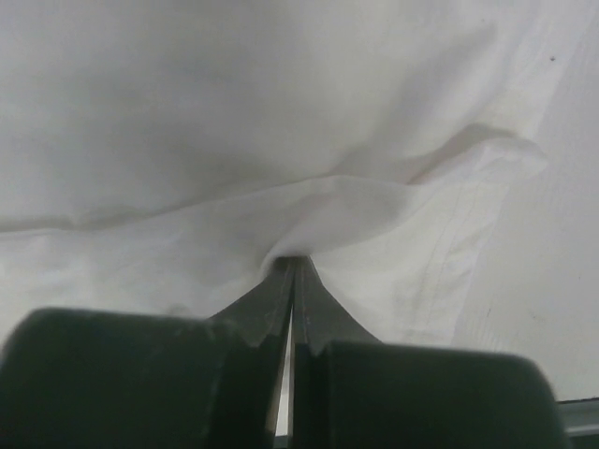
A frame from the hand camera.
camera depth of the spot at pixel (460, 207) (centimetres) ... 15.0
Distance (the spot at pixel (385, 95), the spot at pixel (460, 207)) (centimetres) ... 5.7
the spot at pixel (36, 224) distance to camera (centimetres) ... 13.8
